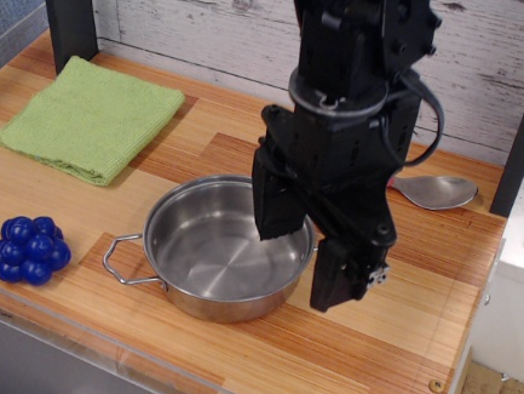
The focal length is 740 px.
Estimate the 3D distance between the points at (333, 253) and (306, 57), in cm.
8.5
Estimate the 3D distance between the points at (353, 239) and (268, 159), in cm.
6.7
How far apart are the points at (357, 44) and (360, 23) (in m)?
0.007
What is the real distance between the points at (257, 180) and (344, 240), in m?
0.07
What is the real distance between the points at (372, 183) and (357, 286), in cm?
5.7
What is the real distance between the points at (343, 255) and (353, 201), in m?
0.02
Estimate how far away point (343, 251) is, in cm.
31.5
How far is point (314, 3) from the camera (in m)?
0.28
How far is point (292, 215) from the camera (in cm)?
39.1
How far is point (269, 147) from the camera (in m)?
0.36
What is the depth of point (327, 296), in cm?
33.9
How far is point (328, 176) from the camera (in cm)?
31.6
